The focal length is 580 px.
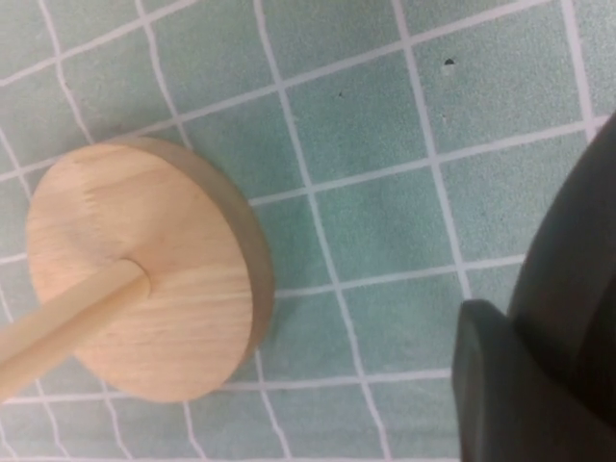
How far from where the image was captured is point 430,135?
8.22 inches

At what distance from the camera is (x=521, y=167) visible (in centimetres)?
20.0

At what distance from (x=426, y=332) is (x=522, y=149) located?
79 mm

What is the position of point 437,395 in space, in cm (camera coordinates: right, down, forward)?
(5.6, 6.4, 23.7)

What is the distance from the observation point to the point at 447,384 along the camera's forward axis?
23.3cm

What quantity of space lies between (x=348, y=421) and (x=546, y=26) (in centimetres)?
17.4

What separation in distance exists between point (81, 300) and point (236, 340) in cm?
6.3

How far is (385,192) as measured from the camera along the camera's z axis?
0.222m

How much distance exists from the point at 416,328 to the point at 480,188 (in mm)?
62

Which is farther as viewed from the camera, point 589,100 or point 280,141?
point 280,141

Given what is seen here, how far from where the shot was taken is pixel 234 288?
23.5 cm

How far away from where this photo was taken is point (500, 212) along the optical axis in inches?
8.14

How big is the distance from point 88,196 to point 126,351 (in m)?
0.073

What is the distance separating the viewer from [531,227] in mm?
204

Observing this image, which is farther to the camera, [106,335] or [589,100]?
[106,335]

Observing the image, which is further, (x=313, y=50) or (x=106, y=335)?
(x=106, y=335)

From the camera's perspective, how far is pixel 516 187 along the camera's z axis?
0.663 feet

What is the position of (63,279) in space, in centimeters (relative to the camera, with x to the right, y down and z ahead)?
(-10.9, 1.9, 26.9)

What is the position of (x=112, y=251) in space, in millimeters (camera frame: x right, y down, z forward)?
(-81, 6, 252)

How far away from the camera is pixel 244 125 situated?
0.237 metres

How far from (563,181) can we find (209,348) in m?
0.152
